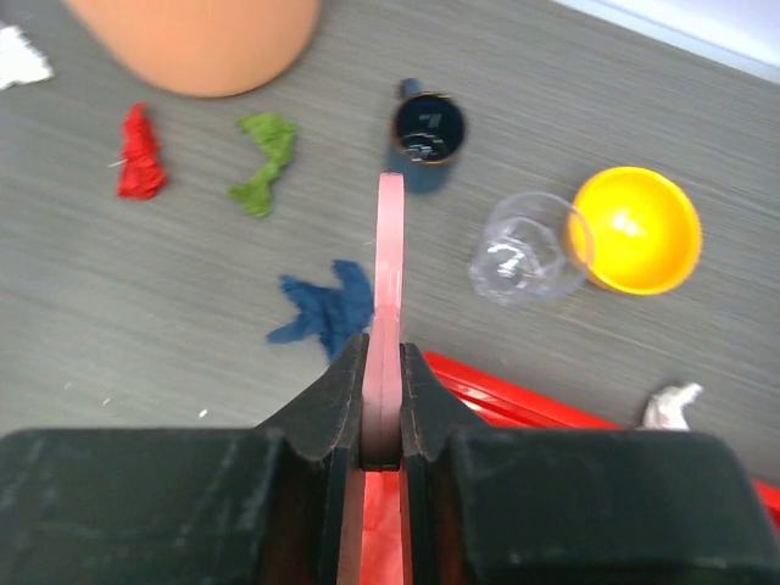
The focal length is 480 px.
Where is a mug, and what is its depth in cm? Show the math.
Pixel: (429, 122)
Edges: (415, 191), (435, 93)
Span in pixels = sqrt((435 - 415)**2 + (191 - 93)**2) = 100 px
True span ~ 8.2 cm
Distance from the camera = focal length * true span / span in pixels = 480 * 8.2 / 100 = 39.4 cm
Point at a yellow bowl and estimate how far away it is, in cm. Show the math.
Pixel: (640, 216)
Edges: (625, 167), (655, 293)
Span in pixels = sqrt((655 - 625)**2 + (293 - 167)**2) = 130 px
True span ~ 11.0 cm
Distance from the camera = focal length * true span / span in pixels = 480 * 11.0 / 130 = 40.6 cm
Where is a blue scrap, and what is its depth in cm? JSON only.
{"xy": [334, 313], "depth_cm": 41.2}
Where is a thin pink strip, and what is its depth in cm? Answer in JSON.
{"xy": [380, 425], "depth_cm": 10.4}
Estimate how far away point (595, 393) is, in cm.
42.9
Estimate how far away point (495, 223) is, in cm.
38.2
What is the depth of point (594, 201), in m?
0.425
